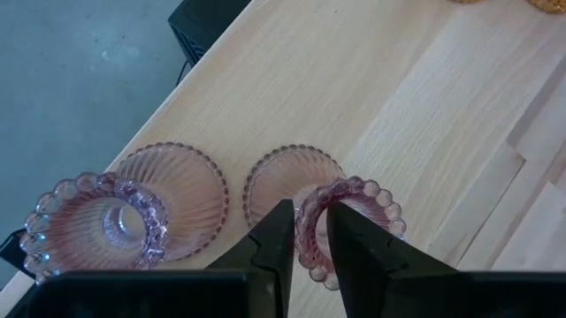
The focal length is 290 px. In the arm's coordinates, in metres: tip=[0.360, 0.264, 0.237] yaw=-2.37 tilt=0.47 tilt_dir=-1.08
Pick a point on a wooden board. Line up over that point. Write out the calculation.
Wooden board: pixel (395, 82)
Spot straight below the gripper: (312, 211)
Offset right in the picture ≈ 0.075 m
Offset up in the picture ≈ 0.082 m
Picture right, in the arm's axes = (cos(yaw), sin(yaw)) = (cos(-2.37), sin(-2.37)) = (-0.717, -0.697)
Picture up, in the arm's axes = (-sin(yaw), cos(yaw)) = (0.697, -0.717)
Move = offset right × picture right + offset up × picture up = 0.075 × (-0.717, -0.697) + 0.082 × (0.697, -0.717) = (0.003, -0.111) m
Target = tip + move = (0.360, 0.264) + (0.003, -0.111) = (0.363, 0.153) m
Length of the move = √(0.003² + (-0.111)²) = 0.111 m
Already lined up (within 0.02 m)? 0.111 ≥ 0.02, so no
